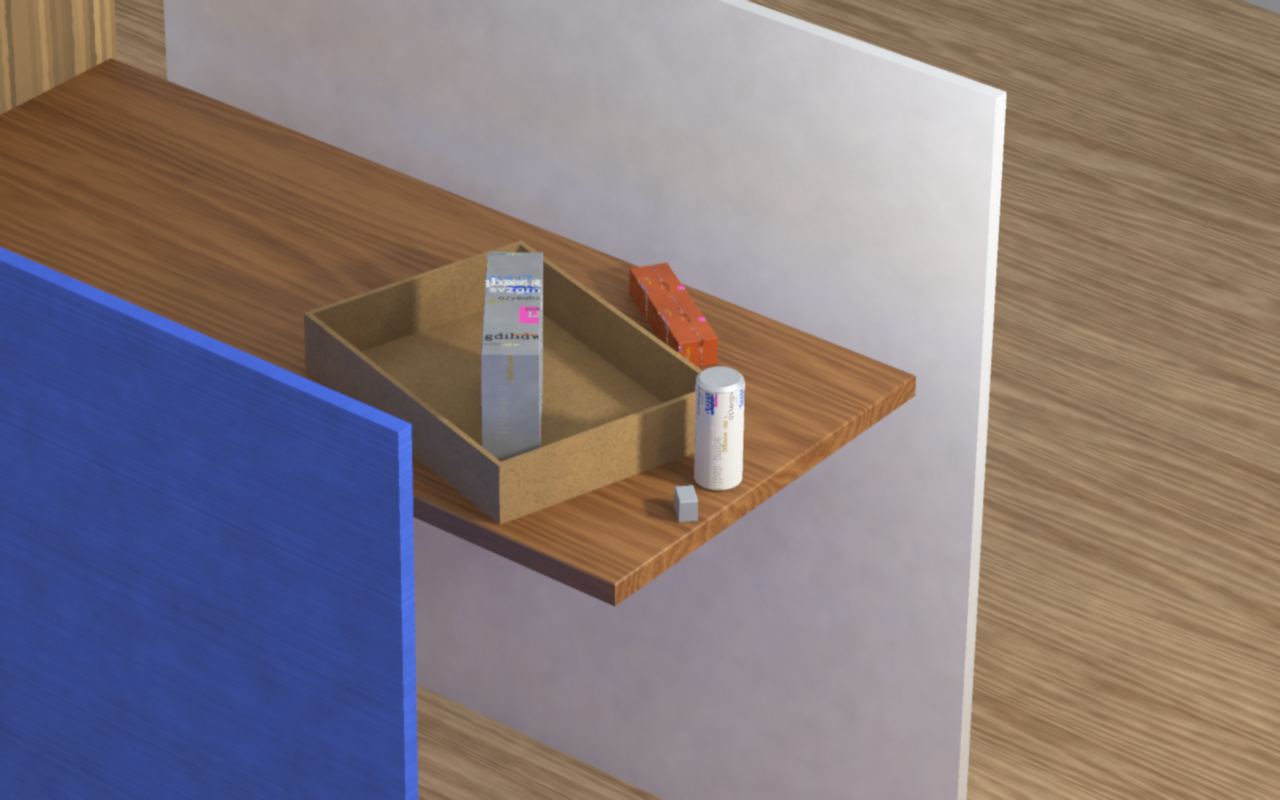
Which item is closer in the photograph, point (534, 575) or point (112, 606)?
point (112, 606)

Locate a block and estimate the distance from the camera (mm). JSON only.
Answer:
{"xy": [686, 503], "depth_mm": 5122}

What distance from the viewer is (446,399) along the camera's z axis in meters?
5.346

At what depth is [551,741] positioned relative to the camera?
6.272 metres

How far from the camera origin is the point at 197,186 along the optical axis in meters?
5.776

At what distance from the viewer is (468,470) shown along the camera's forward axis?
202.77 inches

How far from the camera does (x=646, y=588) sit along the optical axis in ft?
19.782

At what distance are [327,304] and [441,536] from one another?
0.773 m

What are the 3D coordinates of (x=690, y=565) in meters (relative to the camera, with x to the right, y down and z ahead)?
(0.064, 0.210, 5.960)

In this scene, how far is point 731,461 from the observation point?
16.959 ft

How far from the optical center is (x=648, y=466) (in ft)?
17.142

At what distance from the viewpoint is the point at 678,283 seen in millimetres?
5511

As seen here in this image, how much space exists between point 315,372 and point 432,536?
896mm

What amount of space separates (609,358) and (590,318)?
52 mm

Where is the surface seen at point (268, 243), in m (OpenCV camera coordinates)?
(-0.447, -0.188, 5.656)

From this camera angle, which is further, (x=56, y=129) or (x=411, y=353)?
(x=56, y=129)

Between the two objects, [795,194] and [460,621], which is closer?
[795,194]

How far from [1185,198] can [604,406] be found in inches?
96.85
